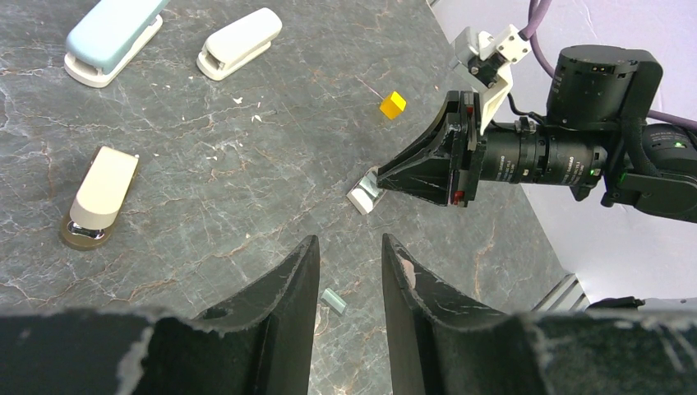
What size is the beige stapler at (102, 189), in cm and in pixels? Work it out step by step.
Real span ≈ 6.5 cm
Endpoints: (77, 249), (118, 152)
Span in pixels = √((118 − 77)² + (249 − 152)²) = 105 px
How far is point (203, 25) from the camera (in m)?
0.364
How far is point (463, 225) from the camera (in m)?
0.531
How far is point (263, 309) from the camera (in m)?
0.077
